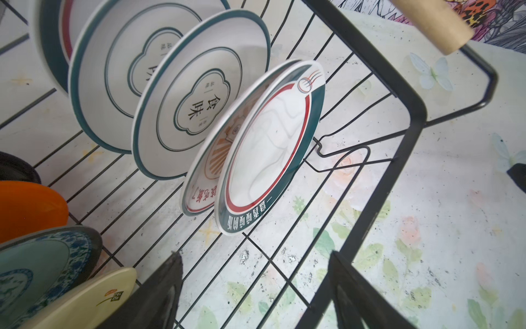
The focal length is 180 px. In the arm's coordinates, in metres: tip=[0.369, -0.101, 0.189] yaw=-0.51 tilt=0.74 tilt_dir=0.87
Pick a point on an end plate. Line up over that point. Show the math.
End plate: pixel (270, 148)
Where the gripper would land: (232, 231)
Error right in the picture ≈ 0.034 m
Error up in the picture ≈ 0.088 m
Picture right, in the arm's axes = (cos(yaw), sin(yaw)) = (cos(-0.51), sin(-0.51)) = (0.873, -0.488)
Picture up, in the arm's axes = (-sin(yaw), cos(yaw)) = (0.488, 0.873)
Move = error right · picture right + error up · picture up = 0.034 · (0.873, -0.488) + 0.088 · (0.488, 0.873) = (0.073, 0.060) m
Target = tip + move = (0.369, -0.101) + (0.073, 0.060) = (0.442, -0.041) m
Distance to move = √(0.073² + 0.060²) = 0.094 m
Lined up already (within 0.02 m)? 0.094 ≥ 0.02, so no
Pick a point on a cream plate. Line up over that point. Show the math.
Cream plate: pixel (94, 299)
Where the gripper would land: (232, 231)
Error right in the picture ≈ -0.100 m
Error up in the picture ≈ -0.030 m
Picture right, in the arm's axes = (cos(yaw), sin(yaw)) = (cos(-0.51), sin(-0.51)) = (0.873, -0.488)
Picture up, in the arm's axes = (-sin(yaw), cos(yaw)) = (0.488, 0.873)
Move = error right · picture right + error up · picture up = -0.100 · (0.873, -0.488) + (-0.030) · (0.488, 0.873) = (-0.102, 0.023) m
Target = tip + move = (0.369, -0.101) + (-0.102, 0.023) = (0.267, -0.078) m
Distance to move = √((-0.102)² + 0.023²) = 0.105 m
Lined up already (within 0.02 m)? 0.105 ≥ 0.02, so no
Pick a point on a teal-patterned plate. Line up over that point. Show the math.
Teal-patterned plate: pixel (42, 262)
Where the gripper would land: (232, 231)
Error right in the picture ≈ -0.177 m
Error up in the picture ≈ -0.018 m
Picture right, in the arm's axes = (cos(yaw), sin(yaw)) = (cos(-0.51), sin(-0.51)) = (0.873, -0.488)
Picture up, in the arm's axes = (-sin(yaw), cos(yaw)) = (0.488, 0.873)
Move = error right · picture right + error up · picture up = -0.177 · (0.873, -0.488) + (-0.018) · (0.488, 0.873) = (-0.163, 0.071) m
Target = tip + move = (0.369, -0.101) + (-0.163, 0.071) = (0.206, -0.030) m
Distance to move = √((-0.163)² + 0.071²) = 0.178 m
Lined up already (within 0.02 m)? 0.178 ≥ 0.02, so no
